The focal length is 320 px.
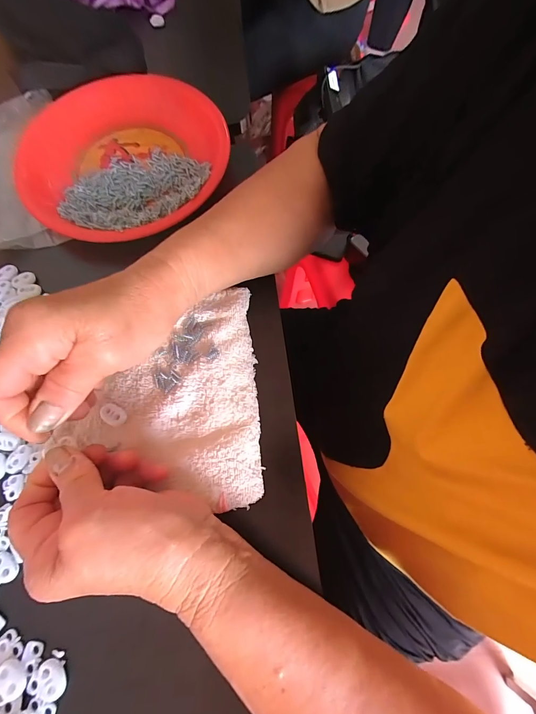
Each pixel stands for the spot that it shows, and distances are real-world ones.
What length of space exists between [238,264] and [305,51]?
1.099 m

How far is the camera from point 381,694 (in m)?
0.151

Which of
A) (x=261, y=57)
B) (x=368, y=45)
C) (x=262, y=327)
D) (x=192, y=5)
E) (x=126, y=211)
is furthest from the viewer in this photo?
(x=368, y=45)

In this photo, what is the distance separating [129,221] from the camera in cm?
32.9

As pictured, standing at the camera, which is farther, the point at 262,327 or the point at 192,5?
the point at 192,5

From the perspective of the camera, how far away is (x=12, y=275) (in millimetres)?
326

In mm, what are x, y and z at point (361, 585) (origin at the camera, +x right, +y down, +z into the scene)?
(123, 305, 411)

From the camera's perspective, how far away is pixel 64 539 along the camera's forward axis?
14.9 centimetres

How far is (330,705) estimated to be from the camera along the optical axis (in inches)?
5.71

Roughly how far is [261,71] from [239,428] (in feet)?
3.890

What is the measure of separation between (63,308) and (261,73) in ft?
3.895

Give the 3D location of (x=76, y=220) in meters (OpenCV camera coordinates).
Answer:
(-0.201, -0.140, 0.337)

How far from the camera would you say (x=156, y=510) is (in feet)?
0.553

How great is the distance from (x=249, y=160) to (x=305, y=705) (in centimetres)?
164.6

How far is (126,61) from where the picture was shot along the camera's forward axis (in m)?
0.408

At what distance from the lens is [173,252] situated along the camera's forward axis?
218 mm

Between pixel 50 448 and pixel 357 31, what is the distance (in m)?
1.263

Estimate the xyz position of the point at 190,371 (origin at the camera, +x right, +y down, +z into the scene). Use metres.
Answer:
(-0.064, 0.013, 0.261)

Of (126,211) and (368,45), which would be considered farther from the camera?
(368,45)

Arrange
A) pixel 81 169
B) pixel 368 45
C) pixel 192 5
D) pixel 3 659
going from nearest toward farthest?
1. pixel 3 659
2. pixel 81 169
3. pixel 192 5
4. pixel 368 45

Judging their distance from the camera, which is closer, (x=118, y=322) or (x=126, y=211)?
(x=118, y=322)

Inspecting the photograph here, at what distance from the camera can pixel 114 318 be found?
0.178 metres

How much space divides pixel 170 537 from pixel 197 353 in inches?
5.69
